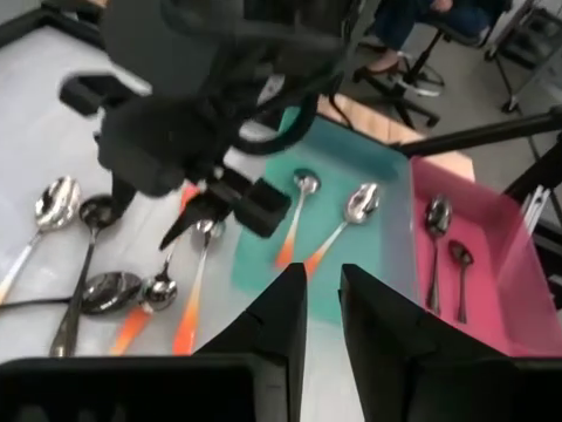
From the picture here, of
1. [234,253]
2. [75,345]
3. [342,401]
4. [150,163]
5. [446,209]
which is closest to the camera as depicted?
[150,163]

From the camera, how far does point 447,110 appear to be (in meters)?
2.780

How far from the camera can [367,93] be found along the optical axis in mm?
2474

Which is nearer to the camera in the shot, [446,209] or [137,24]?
[137,24]

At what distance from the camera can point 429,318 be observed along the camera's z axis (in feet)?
0.233

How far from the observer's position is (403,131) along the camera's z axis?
2.270 ft

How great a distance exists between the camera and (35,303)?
0.305 m

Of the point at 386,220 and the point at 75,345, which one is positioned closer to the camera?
the point at 75,345

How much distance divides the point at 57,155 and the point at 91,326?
0.198 m

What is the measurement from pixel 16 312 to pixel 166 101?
0.214 metres

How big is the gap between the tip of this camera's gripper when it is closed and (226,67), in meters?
0.115

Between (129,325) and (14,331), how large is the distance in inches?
3.22

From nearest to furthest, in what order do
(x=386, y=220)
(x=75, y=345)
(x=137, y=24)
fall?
(x=137, y=24), (x=75, y=345), (x=386, y=220)

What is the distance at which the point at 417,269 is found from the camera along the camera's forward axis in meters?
0.389

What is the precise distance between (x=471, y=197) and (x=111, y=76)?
1.646 feet

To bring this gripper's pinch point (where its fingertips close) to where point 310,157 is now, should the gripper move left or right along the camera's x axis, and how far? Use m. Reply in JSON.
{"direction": "right", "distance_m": 0.030}

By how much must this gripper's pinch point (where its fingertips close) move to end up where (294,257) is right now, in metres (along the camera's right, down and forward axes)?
(0.003, 0.031, 0.312)

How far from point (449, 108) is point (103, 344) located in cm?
300.7

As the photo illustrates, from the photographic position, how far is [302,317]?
3.11 inches

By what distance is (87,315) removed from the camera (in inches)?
12.41

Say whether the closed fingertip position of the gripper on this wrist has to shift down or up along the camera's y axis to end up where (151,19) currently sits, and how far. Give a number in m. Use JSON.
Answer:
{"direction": "up", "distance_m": 0.104}

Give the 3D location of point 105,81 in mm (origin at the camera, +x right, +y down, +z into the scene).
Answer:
(-121, -90, 264)

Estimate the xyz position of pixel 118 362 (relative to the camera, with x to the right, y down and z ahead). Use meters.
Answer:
(-0.015, 0.014, 0.035)

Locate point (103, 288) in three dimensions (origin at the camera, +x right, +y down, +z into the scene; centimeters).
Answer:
(-15.1, 6.6, 32.4)

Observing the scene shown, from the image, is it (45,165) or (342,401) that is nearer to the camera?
(342,401)

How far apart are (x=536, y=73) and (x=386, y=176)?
3.741 m

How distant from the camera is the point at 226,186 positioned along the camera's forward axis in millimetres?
272
